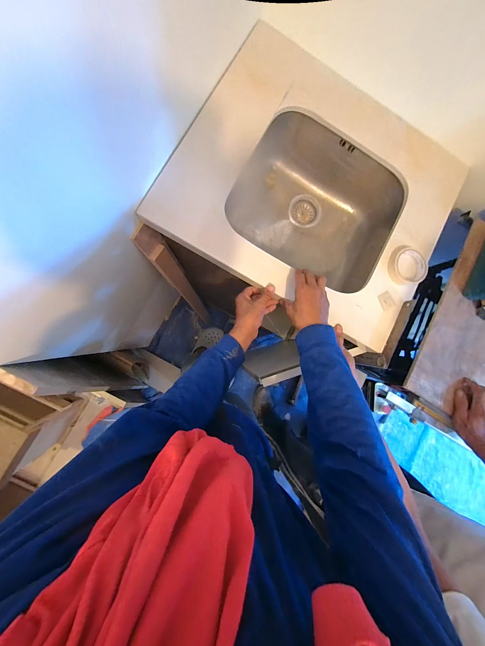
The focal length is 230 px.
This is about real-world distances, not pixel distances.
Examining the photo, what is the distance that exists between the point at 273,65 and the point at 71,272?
70.3 centimetres

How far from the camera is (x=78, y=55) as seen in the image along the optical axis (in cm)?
30.0

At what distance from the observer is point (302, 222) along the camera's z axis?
815mm

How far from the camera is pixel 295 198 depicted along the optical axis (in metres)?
0.790

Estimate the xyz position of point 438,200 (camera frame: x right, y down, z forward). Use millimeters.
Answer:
(525, -327, 627)

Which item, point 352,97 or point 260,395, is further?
point 260,395

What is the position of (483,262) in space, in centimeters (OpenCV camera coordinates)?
(65.3, -16.4, 63.4)

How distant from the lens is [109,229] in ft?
1.501

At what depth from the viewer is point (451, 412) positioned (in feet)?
2.018

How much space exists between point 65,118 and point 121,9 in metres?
0.156

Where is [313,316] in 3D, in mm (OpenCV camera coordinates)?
(136, -13, 450)

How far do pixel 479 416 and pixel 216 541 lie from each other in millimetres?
728

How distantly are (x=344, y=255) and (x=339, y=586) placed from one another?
0.789 metres

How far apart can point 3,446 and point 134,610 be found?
110.1 cm

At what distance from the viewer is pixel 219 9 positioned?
0.540 m

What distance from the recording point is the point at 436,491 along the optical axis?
5.043 ft

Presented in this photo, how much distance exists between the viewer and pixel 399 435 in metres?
1.513

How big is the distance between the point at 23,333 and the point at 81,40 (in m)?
0.411

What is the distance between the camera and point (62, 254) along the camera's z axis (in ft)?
1.254

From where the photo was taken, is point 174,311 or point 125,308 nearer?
point 125,308

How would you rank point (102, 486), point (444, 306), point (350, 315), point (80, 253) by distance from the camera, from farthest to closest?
point (444, 306), point (350, 315), point (80, 253), point (102, 486)

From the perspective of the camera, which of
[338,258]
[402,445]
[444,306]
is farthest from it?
[402,445]

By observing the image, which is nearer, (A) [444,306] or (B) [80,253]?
(B) [80,253]
